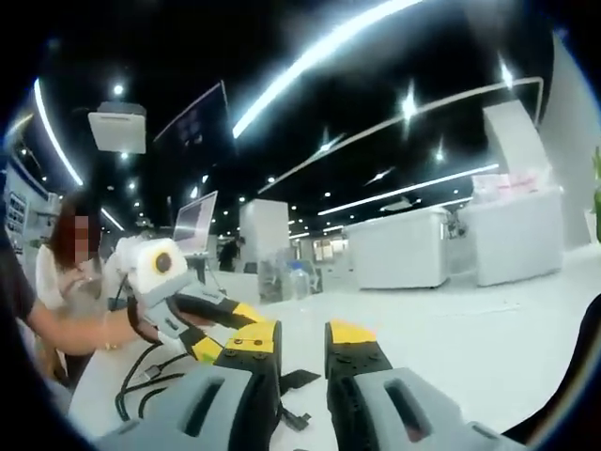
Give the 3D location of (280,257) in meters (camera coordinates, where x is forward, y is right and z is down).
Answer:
(4.541, -0.666, 0.736)

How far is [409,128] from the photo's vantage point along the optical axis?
2.816 metres

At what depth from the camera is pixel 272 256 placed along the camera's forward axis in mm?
4572

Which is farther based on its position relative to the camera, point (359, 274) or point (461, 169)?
point (461, 169)

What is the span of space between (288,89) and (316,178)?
2.616m

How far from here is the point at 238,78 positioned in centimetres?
180.9

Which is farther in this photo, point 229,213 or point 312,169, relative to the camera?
point 229,213

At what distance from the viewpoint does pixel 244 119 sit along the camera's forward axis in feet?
6.999

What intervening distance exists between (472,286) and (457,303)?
19.7cm

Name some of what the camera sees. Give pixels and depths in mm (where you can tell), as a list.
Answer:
- table (470, 338)
- monitor (194, 224): 727 mm
- person (70, 272)
- cable (141, 387)

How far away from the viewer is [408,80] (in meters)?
1.829

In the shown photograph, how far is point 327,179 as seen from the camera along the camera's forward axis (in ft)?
15.446

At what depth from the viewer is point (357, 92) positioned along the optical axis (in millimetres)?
2208

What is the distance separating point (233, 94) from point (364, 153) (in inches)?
106.00

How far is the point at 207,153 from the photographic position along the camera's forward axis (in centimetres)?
70.5

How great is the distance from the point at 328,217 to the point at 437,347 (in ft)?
16.719

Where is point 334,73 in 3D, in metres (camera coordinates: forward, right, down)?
(1.935, 0.320, -1.901)
